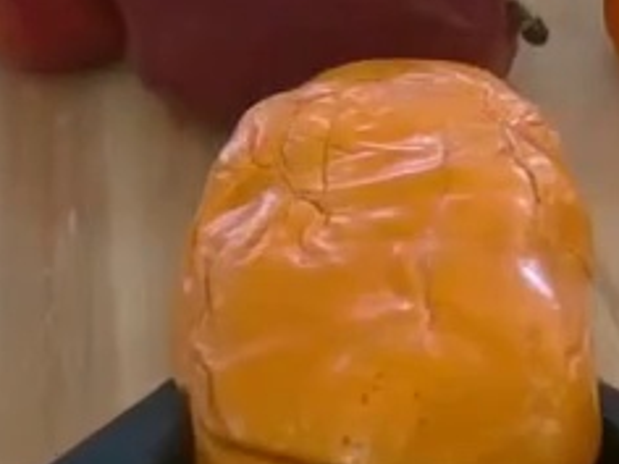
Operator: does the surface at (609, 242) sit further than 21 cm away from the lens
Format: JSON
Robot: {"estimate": false}
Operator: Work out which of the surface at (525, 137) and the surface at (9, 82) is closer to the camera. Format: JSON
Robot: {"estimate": "surface at (525, 137)"}
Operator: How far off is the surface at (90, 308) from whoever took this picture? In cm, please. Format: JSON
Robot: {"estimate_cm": 15.9}
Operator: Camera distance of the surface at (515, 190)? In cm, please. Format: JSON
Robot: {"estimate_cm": 9.3}
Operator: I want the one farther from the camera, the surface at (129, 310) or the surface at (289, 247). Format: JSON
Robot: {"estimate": "surface at (129, 310)"}
